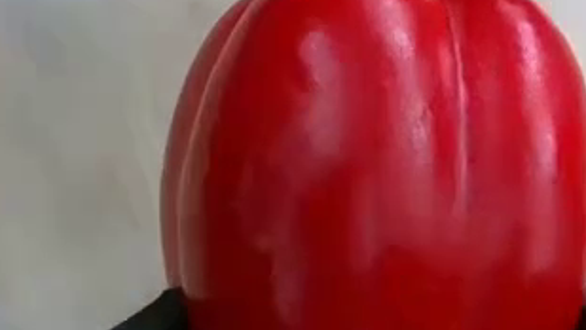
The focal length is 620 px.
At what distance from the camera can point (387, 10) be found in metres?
0.086

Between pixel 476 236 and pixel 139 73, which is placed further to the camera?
pixel 139 73

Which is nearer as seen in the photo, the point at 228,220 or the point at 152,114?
the point at 228,220

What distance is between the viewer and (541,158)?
0.276 feet

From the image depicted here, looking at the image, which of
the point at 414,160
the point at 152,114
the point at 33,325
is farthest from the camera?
the point at 152,114

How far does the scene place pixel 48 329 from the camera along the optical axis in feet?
0.526

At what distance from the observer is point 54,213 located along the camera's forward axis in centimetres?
16.9

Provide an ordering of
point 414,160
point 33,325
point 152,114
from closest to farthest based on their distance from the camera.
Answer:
1. point 414,160
2. point 33,325
3. point 152,114

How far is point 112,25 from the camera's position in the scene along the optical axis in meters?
0.187

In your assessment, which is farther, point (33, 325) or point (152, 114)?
point (152, 114)

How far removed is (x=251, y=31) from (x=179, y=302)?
43 millimetres

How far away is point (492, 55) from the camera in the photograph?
0.286 ft

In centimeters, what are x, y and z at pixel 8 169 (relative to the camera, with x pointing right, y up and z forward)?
(-7.6, -0.2, 17.2)

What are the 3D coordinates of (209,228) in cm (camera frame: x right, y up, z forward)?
(-1.2, -0.9, 8.7)

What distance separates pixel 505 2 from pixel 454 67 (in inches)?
0.60

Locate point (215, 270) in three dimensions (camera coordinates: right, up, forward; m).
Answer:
(-0.011, -0.015, 0.086)

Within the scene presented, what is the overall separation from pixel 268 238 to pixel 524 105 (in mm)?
40

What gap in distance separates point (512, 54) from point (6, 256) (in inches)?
5.41

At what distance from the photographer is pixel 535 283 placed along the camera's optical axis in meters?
0.083

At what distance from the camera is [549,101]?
3.42 inches

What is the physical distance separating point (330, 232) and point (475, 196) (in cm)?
2.0

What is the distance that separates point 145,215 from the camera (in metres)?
0.172
